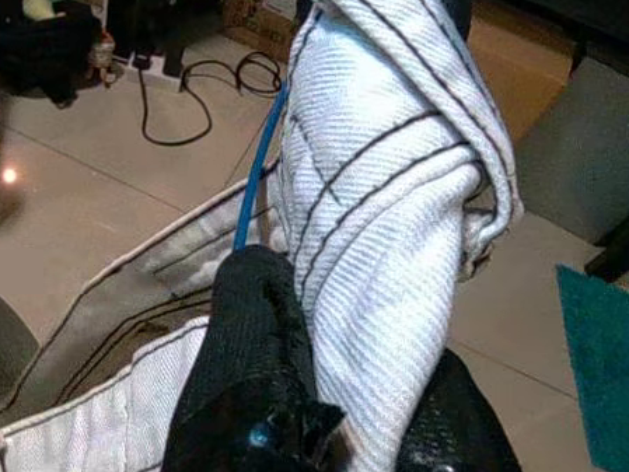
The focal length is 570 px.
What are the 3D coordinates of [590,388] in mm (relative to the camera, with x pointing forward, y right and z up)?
(1142, 527, -293)

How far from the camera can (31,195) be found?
1027 mm

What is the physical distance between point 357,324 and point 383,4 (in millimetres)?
39

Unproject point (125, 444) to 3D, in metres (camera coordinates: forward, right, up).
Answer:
(0.111, -0.038, -0.042)

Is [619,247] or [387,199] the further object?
[619,247]

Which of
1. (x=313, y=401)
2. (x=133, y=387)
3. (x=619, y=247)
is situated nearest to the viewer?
(x=313, y=401)

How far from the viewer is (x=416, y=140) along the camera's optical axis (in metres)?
0.068

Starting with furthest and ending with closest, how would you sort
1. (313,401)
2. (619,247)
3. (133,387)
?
(619,247)
(133,387)
(313,401)

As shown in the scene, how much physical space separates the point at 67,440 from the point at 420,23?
113 millimetres

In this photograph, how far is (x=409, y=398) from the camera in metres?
0.062

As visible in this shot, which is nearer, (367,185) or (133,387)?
(367,185)

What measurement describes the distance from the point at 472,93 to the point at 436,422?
3.9cm

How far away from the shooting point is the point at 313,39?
0.078 m

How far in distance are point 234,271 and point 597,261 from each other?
4.699 ft

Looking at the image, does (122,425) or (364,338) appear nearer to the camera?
(364,338)

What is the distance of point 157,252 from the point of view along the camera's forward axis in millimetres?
145

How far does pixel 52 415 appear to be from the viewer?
0.129 meters

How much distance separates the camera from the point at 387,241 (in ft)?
0.214

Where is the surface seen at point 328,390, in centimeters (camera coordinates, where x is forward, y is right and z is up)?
(6.5, 0.1, -1.7)

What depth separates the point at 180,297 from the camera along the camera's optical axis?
15.3cm

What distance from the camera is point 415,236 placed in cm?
6.5

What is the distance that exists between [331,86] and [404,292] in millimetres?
30
